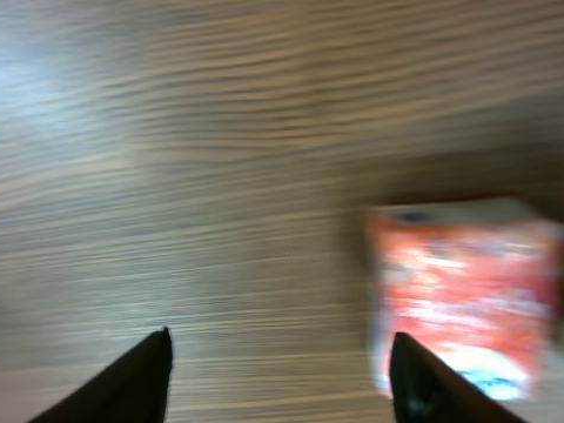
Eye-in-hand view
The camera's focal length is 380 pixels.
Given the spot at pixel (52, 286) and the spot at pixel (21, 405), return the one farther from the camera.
spot at pixel (21, 405)
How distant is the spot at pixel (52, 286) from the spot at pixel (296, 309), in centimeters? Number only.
11.2
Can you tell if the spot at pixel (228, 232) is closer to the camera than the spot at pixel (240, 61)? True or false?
False
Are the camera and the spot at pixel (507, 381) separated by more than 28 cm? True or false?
False
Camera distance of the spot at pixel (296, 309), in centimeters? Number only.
16.6
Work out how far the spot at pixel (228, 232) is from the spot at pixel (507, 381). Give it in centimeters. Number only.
12.2
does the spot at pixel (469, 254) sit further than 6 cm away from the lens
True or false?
True
